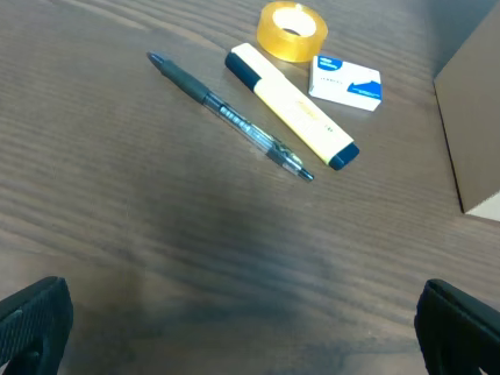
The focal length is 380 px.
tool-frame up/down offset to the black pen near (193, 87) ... Up 0.7 cm.
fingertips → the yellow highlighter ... 17.9 cm.
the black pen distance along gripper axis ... 18.1 cm.
